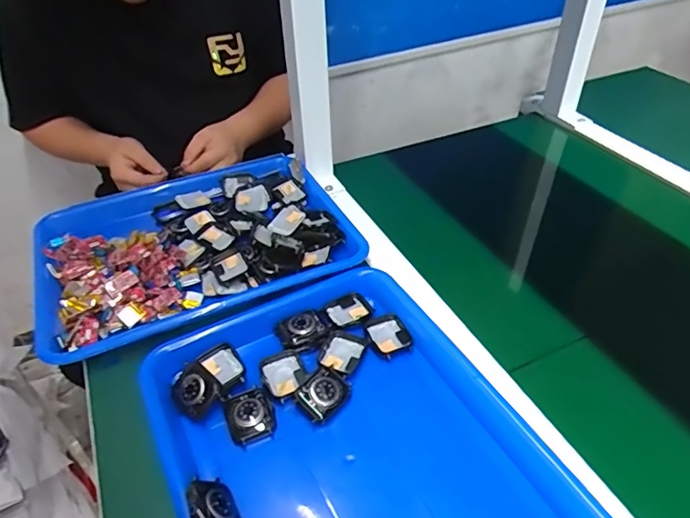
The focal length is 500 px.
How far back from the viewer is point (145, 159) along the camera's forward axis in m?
0.852

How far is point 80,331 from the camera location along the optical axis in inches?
18.11

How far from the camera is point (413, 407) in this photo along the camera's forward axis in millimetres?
423

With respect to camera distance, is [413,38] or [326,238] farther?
[413,38]

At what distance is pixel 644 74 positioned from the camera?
0.908 metres

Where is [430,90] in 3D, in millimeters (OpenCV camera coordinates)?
(240, -474, 1397)

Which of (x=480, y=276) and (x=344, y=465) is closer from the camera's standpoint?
(x=344, y=465)

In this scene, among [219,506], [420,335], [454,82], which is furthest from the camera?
[454,82]

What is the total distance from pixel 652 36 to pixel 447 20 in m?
0.794

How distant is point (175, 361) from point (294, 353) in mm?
104

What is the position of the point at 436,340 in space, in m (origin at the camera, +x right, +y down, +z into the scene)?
(0.086, 0.076, 0.466)

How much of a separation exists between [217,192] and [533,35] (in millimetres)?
1165

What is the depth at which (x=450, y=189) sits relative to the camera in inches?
34.30

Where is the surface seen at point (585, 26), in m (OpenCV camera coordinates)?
(0.344, -0.333, 0.713)

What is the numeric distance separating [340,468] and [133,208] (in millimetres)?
415

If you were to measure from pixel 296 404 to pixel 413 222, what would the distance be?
554 mm

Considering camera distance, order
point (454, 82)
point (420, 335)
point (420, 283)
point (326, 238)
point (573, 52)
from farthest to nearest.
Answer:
1. point (454, 82)
2. point (573, 52)
3. point (420, 283)
4. point (326, 238)
5. point (420, 335)

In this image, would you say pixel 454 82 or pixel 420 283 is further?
pixel 454 82

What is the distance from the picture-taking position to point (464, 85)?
57.21 inches

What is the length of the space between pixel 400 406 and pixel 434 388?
3.5 cm

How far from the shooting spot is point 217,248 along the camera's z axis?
0.564m

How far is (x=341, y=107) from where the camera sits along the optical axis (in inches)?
47.24

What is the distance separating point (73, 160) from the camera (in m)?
0.959
